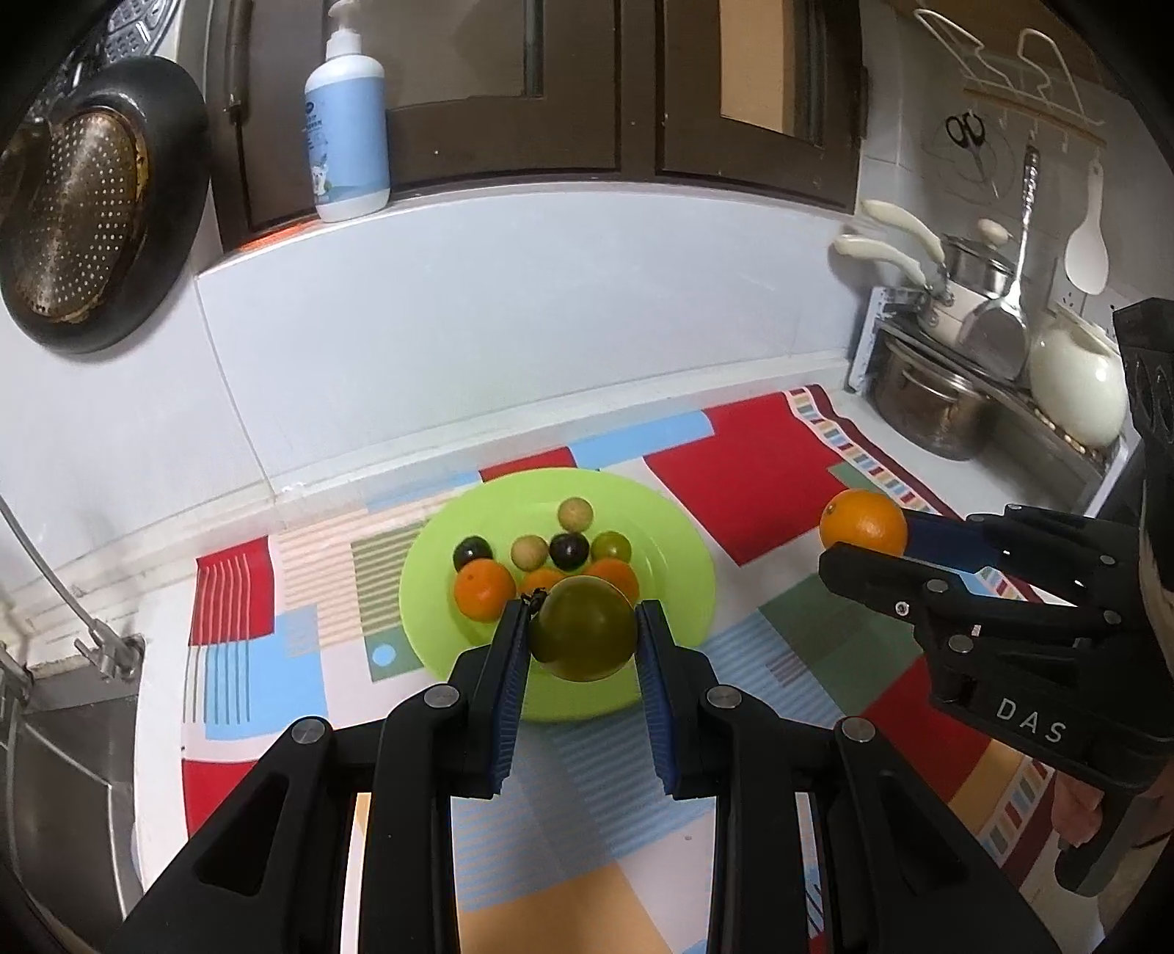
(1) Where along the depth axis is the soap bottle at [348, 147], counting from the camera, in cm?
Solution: 20.6 cm.
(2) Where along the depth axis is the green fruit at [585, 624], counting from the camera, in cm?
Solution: 10.5 cm.
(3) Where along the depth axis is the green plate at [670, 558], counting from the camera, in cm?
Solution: 32.1 cm.
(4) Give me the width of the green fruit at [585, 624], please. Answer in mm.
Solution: 26 mm.
